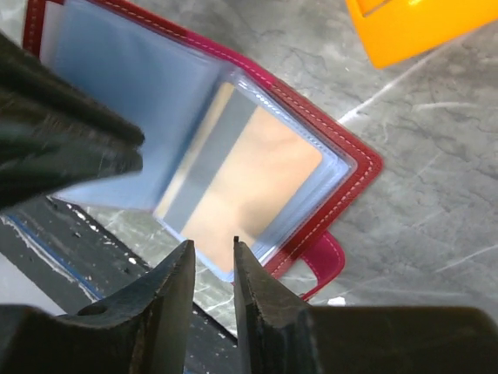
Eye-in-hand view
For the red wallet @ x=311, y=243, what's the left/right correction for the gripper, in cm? For the red wallet @ x=311, y=243: 4.5 centimetres to the right.
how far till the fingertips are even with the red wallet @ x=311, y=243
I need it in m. Approx. 0.009 metres.
